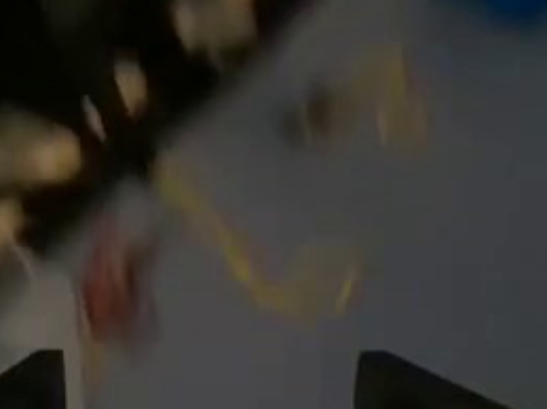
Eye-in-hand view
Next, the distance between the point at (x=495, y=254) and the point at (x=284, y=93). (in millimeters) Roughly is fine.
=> 246
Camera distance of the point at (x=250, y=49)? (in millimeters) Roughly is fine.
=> 640
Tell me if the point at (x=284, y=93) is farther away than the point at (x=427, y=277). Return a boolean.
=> True
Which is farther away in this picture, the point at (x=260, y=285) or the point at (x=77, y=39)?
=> point at (x=260, y=285)
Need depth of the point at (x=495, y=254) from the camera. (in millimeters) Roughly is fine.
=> 385
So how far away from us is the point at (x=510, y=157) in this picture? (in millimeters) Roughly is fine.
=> 415
